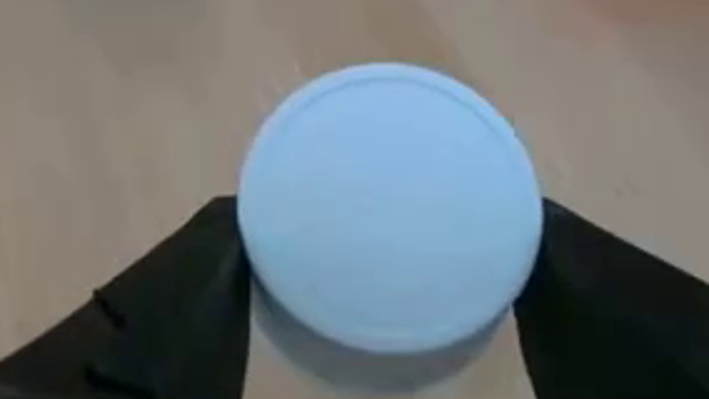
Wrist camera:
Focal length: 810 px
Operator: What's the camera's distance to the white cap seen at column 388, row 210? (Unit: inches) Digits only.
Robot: 3.6
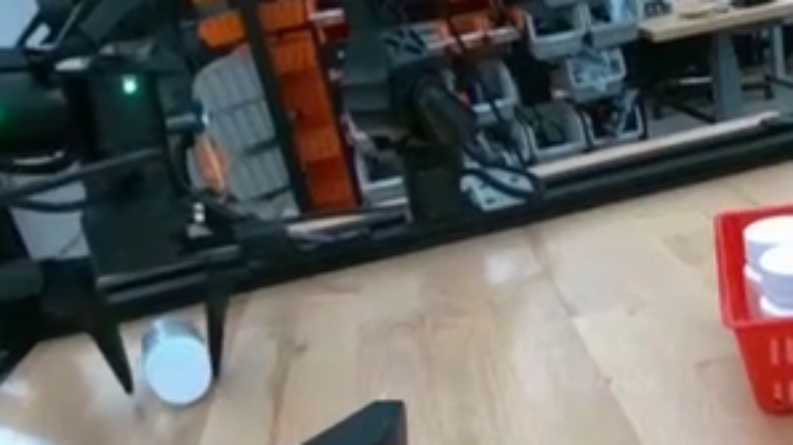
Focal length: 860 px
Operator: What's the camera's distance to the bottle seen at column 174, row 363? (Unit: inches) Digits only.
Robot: 21.8
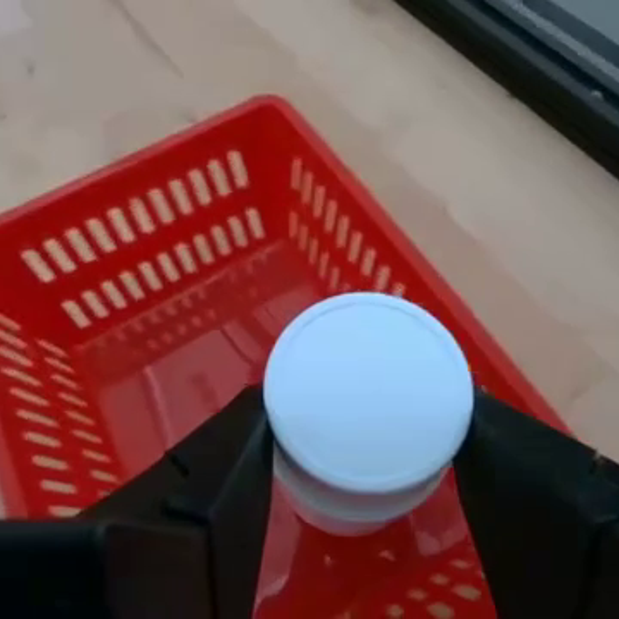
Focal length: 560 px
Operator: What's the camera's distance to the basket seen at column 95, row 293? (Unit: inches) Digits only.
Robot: 7.4
